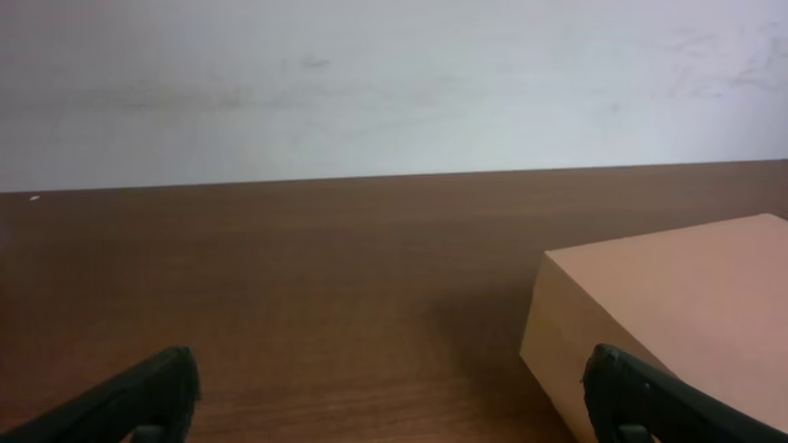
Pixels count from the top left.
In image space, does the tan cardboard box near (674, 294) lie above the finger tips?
yes

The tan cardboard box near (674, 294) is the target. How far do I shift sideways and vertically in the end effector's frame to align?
right by 0.16 m, then down by 0.07 m

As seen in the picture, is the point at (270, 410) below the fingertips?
yes

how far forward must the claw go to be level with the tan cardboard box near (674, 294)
0.12 m

